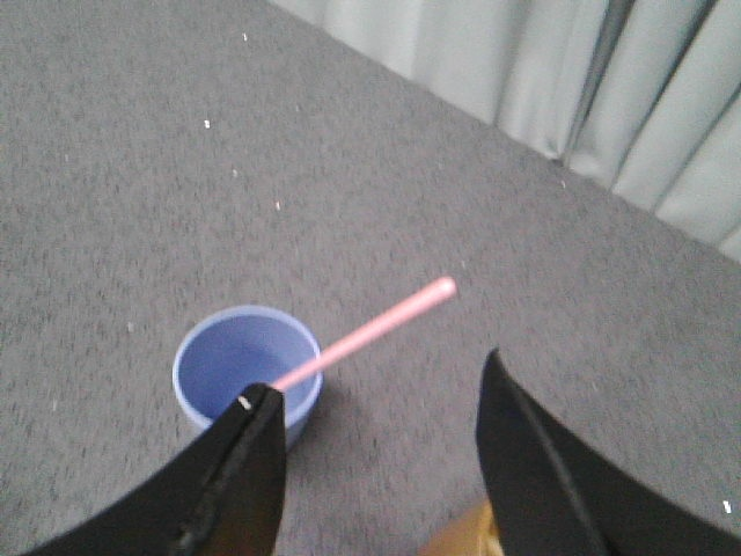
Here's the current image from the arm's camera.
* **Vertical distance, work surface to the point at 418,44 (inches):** 1.7
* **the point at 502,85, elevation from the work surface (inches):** 1.8
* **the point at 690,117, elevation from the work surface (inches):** 4.4
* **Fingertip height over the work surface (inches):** 11.1
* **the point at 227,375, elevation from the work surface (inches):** 2.2
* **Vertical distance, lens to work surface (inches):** 15.4
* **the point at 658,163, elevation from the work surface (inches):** 2.2
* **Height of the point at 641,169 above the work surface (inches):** 1.6
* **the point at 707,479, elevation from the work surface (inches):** 0.0
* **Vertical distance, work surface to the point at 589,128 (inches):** 2.1
